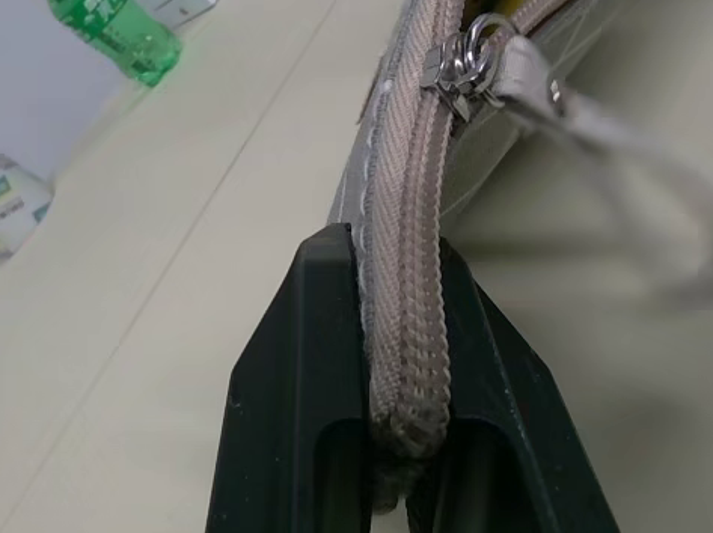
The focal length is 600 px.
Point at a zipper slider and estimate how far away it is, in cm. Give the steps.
Location: (460, 68)
Endpoints: (456, 115), (477, 19)
Size in pixels = √((477 − 456)² + (115 − 19)²) = 98 px
True size ≈ 1.3 cm
Distance = focal length × true size / size in pixels = 600 × 1.3 / 98 = 8.0 cm
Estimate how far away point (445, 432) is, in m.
0.06
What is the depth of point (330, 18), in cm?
35.0
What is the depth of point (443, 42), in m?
0.08
